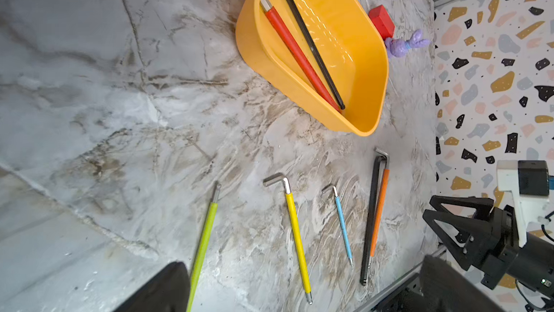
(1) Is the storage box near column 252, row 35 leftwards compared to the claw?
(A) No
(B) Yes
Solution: (B)
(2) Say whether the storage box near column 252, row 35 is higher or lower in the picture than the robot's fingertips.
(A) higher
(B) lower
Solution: (A)
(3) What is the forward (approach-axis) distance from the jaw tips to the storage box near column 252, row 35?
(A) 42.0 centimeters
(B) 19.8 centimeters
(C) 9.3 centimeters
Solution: (B)
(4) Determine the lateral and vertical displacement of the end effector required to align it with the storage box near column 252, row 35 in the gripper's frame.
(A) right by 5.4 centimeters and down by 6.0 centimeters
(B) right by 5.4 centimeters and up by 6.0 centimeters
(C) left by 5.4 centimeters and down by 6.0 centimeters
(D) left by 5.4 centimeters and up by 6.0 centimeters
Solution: (D)
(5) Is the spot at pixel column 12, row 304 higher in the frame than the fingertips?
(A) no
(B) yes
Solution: (A)
